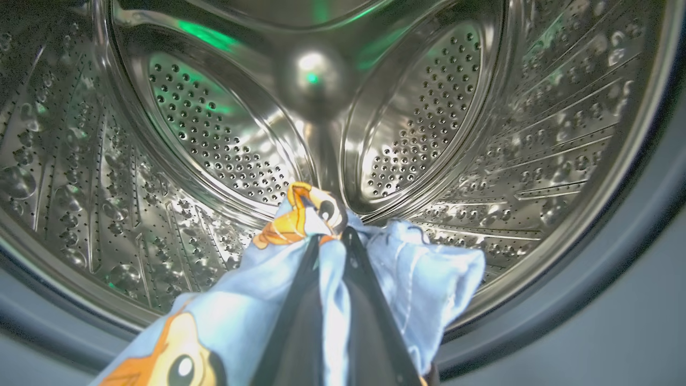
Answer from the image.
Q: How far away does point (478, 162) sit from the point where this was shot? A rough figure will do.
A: It's roughly 14 inches from the lens.
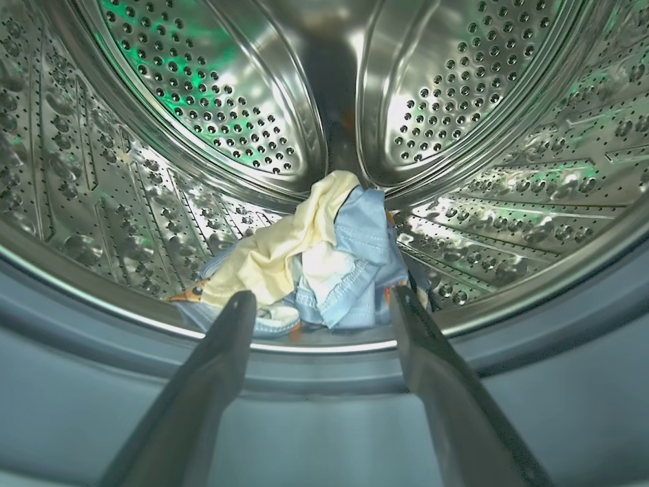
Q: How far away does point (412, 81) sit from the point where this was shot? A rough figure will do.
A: It's roughly 15 inches from the lens.
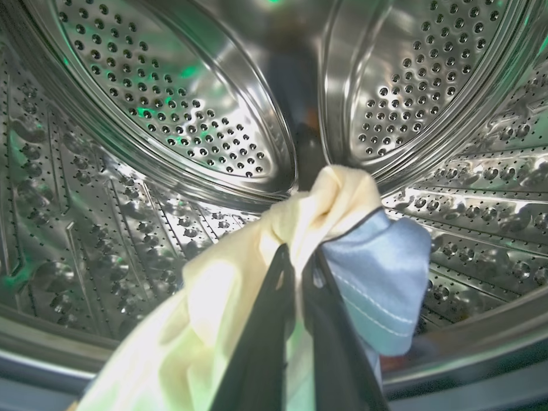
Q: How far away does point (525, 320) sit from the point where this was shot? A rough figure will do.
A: It's roughly 5 inches from the lens.
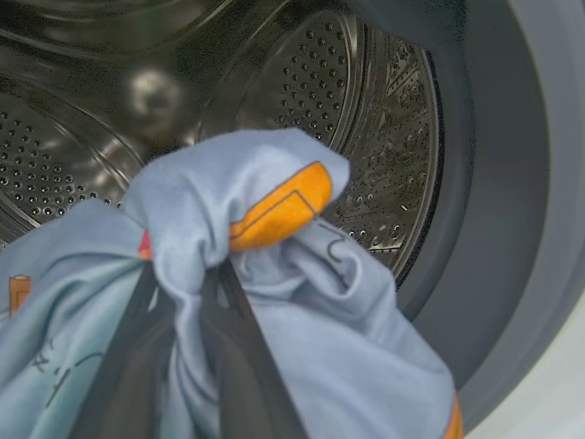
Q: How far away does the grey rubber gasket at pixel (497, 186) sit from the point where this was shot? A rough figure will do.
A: It's roughly 6 inches from the lens.
